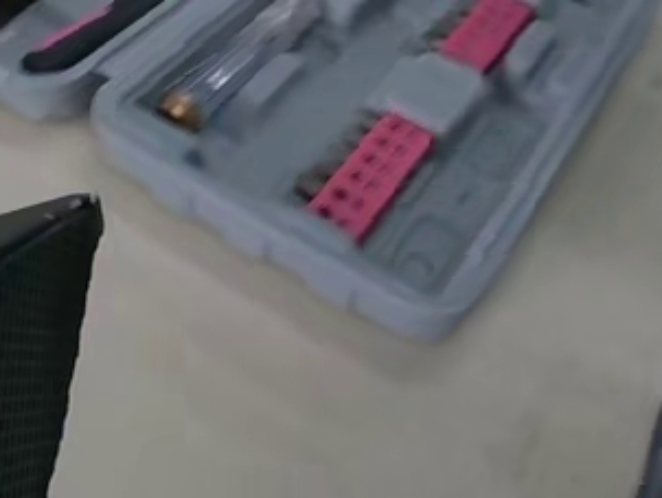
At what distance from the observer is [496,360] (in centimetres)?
21.5

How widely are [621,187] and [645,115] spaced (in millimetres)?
36

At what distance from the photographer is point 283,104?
249mm

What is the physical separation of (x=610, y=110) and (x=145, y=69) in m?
0.148

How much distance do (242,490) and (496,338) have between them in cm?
7.3

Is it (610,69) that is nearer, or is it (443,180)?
(443,180)

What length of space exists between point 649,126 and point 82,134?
0.177m

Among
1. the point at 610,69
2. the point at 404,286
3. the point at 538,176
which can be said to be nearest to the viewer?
the point at 404,286

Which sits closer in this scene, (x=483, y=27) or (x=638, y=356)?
(x=638, y=356)

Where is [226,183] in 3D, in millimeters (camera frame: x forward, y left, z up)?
(212, 26, 16)

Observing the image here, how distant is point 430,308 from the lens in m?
0.198

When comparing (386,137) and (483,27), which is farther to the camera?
(483,27)

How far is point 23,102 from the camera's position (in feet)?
0.771

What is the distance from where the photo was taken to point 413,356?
0.212m

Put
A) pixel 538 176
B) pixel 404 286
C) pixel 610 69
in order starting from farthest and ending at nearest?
pixel 610 69 > pixel 538 176 > pixel 404 286

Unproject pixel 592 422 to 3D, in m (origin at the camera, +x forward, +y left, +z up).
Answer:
(0.209, -0.062, -0.041)

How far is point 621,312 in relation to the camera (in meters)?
0.228

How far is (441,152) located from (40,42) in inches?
4.81

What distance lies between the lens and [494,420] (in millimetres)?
206

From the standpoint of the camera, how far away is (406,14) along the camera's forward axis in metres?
0.280

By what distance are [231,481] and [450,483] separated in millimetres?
48

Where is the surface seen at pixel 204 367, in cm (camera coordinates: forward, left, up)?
(20.6, 3.0, -2.7)

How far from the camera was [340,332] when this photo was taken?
214mm
